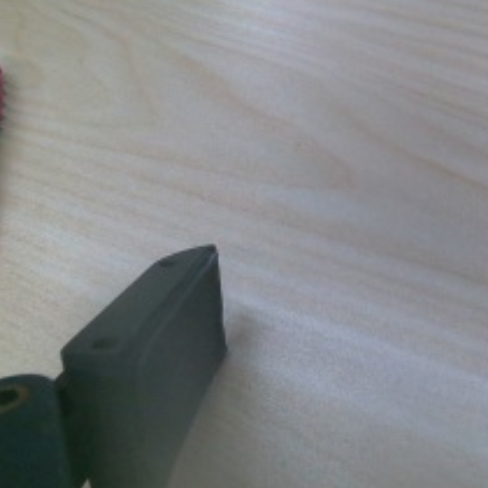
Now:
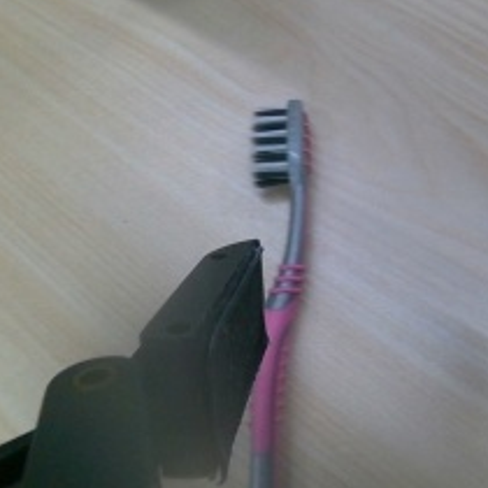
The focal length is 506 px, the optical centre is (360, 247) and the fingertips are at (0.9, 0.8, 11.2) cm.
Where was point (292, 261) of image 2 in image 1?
out of view
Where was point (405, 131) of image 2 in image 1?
[124, 67]
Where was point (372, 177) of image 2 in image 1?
[80, 117]
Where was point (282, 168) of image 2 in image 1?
out of view
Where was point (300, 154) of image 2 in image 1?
out of view
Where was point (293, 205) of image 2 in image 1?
out of view
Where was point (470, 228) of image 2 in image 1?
[195, 149]
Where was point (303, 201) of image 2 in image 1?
out of view
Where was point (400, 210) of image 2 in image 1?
[111, 144]
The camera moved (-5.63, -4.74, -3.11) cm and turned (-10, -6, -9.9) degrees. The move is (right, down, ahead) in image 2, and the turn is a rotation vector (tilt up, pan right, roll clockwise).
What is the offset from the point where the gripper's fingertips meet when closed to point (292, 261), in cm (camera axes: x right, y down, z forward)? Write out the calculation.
In image 1: out of view, so can't triangulate
Depth by eye ~ 14.6 cm
Right of the camera = (x - centre x) * depth / focal length = (292 - 360) * 14.6 / 506 = -2.0 cm
Down from the camera = (y - centre y) * depth / focal length = (261 - 247) * 14.6 / 506 = 0.4 cm
From the fingertips = (right, down, depth) - fingertips = (-2.0, 0.4, 14.6) - (0.9, 0.8, 11.2) = (-2.9, -0.4, 3.4) cm
Would closing now pinch that exact spot? no
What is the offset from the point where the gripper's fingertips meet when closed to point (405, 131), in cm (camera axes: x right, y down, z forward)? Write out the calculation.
In image 1: (124, 67)
Lens distortion: small
Corrected for the turn = (124, 67) rotated by (10, 6, 9.9) degrees = (211, -67)
Disparity in y = -67 - 131 = -198 px
Pixels from centre = -67 - 247 = -314 px
Depth = (focal length * move down - pixels from centre * move ahead) / disparity = (506 * (-4.74) - (-314) * (-3.11)) / (-198) = (-2398.44 - 976.54) / (-198) = -3374.98 / (-198) = 17.0 cm
Right of the camera = (x - centre x) * depth / focal length = (405 - 360) * 17.0 / 506 = 1.5 cm
Down from the camera = (y - centre y) * depth / focal length = (131 - 247) * 17.0 / 506 = -3.9 cm
From the fingertips = (right, down, depth) - fingertips = (1.5, -3.9, 17.0) - (0.9, 0.8, 11.2) = (0.6, -4.7, 5.8) cm
Would closing now pinch that exact spot? no
